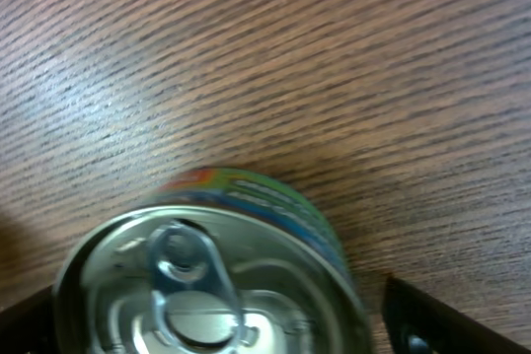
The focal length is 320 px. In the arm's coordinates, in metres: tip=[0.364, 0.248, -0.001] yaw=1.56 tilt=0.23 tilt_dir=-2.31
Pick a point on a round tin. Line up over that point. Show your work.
Round tin: at (209, 274)
Where the gripper would land: (233, 292)
Error right in the image: about -0.002 m
Error up in the image: about 0.019 m
Image right, in the arm's axes = (cos(yaw), sin(yaw)) = (cos(1.56), sin(1.56)) = (0.011, 1.000)
Image up, in the arm's axes = (-sin(yaw), cos(yaw)) = (-1.000, 0.011)
Move = error right * image right + error up * image up = -0.002 * (0.011, 1.000) + 0.019 * (-1.000, 0.011) = (-0.019, -0.002) m
New position = tip + move = (0.364, 0.248) + (-0.019, -0.002) = (0.345, 0.246) m
Distance to move = sqrt((-0.019)^2 + (-0.002)^2) = 0.019 m
Lined up already (within 0.02 m)? 0.019 < 0.02, so yes
